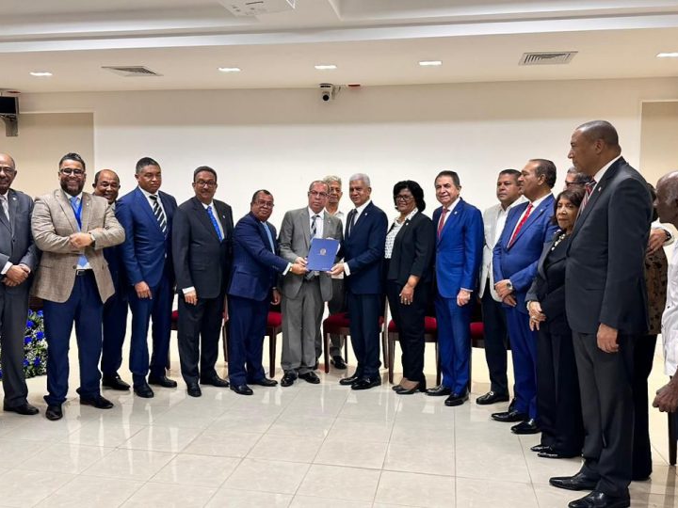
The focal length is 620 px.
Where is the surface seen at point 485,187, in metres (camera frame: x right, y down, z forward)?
(1.73, -0.78, 7.29)

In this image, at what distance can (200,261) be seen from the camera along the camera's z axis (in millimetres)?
4568

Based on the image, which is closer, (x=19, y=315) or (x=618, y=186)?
(x=618, y=186)

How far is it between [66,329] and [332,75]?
4095 mm

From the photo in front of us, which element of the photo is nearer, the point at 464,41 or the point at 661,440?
the point at 661,440

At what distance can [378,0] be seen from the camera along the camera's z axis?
5044 millimetres

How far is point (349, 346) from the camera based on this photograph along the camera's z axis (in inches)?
264

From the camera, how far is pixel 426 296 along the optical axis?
15.2 feet

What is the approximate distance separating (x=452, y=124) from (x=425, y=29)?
7.42 feet

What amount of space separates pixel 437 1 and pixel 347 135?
8.89ft

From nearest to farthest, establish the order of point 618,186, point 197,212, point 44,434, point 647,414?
point 618,186
point 647,414
point 44,434
point 197,212

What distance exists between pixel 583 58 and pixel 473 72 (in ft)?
3.77

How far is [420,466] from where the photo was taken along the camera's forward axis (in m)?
3.37

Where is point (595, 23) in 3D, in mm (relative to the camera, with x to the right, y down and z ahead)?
(2049, -1846, 4951)

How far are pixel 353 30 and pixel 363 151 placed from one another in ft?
7.58

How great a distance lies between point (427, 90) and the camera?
24.2 feet

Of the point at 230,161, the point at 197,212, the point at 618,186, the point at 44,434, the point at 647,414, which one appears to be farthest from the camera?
the point at 230,161

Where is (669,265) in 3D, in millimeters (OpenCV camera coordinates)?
(1310, 47, 2458)

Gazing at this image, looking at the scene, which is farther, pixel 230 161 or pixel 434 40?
pixel 230 161

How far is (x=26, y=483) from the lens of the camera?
3061 millimetres

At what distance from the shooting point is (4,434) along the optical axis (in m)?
3.74

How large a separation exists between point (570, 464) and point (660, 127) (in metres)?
5.25

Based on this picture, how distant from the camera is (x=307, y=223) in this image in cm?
491
